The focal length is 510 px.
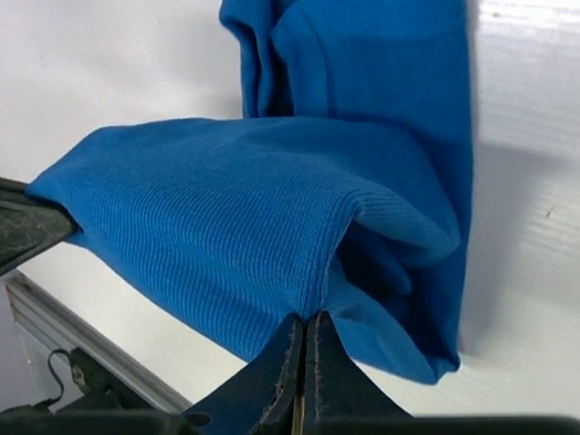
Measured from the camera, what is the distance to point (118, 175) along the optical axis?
0.198m

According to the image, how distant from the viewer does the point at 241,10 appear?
26.0 cm

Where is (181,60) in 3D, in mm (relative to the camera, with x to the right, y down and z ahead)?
(-70, -102, 344)

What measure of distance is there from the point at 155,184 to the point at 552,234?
0.162 metres

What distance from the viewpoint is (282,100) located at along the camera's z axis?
281 millimetres

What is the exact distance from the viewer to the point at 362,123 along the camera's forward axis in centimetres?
23.3

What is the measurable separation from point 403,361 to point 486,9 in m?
0.155

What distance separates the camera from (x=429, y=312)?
0.838ft

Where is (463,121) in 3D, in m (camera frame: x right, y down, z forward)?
(0.076, -0.042, 0.219)

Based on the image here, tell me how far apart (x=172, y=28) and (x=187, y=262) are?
0.220 metres

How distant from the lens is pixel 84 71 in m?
0.433

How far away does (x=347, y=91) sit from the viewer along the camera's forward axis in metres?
0.250

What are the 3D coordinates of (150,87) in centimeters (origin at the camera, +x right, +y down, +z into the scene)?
(-9.8, -9.2, 37.6)

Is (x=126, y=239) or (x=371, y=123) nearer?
(x=126, y=239)

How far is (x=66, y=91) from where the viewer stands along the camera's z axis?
46.4 centimetres

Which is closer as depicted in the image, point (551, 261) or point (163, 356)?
point (551, 261)

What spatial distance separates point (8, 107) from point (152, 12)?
11.70 inches

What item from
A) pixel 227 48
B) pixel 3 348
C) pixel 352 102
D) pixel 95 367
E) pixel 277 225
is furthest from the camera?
pixel 3 348

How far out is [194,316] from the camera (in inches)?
6.76

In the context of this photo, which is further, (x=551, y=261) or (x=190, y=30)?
(x=190, y=30)

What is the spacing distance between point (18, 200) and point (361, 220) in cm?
14.7

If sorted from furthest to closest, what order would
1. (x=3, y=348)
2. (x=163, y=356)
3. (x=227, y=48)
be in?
(x=3, y=348), (x=163, y=356), (x=227, y=48)

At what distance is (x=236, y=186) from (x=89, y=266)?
430 millimetres
